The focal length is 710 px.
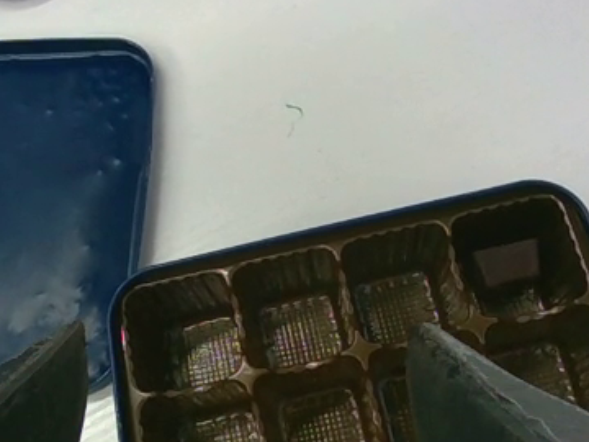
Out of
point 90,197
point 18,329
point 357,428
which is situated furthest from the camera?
point 90,197

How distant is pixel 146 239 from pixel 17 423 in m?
0.238

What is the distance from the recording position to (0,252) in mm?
337

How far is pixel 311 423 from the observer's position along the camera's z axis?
0.266m

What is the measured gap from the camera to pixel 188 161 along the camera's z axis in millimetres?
350

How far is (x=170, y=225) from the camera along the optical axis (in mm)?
337

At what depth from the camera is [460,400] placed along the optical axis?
11.1 centimetres

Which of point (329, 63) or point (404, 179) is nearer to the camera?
point (404, 179)

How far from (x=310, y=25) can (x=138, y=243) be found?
14.5 cm

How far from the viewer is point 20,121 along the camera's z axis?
1.195 ft

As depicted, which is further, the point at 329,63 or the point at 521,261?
the point at 329,63

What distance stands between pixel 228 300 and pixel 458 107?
15.2 cm

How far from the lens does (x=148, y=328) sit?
0.913ft

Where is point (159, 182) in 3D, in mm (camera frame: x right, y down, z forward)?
(-67, -19, 347)

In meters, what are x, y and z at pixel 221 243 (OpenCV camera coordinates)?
(-0.035, 0.011, 0.331)

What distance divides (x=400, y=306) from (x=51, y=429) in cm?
20.8

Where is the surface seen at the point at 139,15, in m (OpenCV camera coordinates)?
(-0.085, -0.112, 0.387)

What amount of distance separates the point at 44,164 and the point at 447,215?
203mm

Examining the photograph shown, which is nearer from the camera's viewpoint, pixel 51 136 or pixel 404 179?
pixel 404 179

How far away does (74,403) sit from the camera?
133 millimetres

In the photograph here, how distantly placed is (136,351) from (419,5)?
9.01 inches

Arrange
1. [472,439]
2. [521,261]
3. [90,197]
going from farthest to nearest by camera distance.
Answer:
[90,197]
[521,261]
[472,439]

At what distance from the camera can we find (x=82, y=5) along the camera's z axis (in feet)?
1.290
